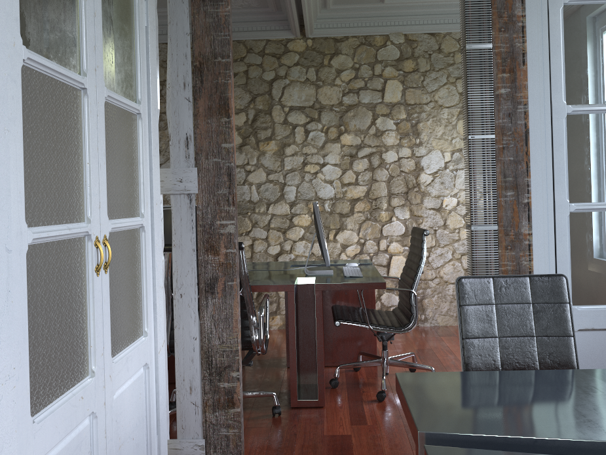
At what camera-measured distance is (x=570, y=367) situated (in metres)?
2.17

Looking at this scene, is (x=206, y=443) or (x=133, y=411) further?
(x=206, y=443)

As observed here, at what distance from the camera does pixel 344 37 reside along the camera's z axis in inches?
214

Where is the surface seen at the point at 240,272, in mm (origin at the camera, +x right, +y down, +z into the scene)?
(-328, 233, 3044)

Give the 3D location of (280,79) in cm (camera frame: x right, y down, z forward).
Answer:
(-21, -141, 548)

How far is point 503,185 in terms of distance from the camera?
8.30 ft

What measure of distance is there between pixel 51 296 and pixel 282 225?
408 centimetres

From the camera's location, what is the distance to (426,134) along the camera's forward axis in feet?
17.9

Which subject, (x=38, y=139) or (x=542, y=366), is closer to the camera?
(x=38, y=139)

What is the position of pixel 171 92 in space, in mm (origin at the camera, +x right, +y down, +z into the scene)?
(-608, -628, 2668)

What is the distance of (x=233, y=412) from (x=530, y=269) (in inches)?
58.4

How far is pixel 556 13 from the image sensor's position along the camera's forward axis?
8.17ft

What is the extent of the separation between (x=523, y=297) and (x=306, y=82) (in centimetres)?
373

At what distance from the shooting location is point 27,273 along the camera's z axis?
139 centimetres

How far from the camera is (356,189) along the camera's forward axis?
551cm

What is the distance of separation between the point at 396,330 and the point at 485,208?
1.26 meters

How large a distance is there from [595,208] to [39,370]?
2.25 metres

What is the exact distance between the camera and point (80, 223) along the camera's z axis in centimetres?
168

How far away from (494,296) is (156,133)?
1.49 metres

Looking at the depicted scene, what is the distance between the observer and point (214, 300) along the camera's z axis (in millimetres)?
2699

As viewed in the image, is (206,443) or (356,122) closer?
(206,443)

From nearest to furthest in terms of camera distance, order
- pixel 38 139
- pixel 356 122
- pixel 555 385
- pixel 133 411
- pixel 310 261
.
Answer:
1. pixel 38 139
2. pixel 555 385
3. pixel 133 411
4. pixel 310 261
5. pixel 356 122

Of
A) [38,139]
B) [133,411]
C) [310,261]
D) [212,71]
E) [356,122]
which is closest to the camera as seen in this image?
[38,139]
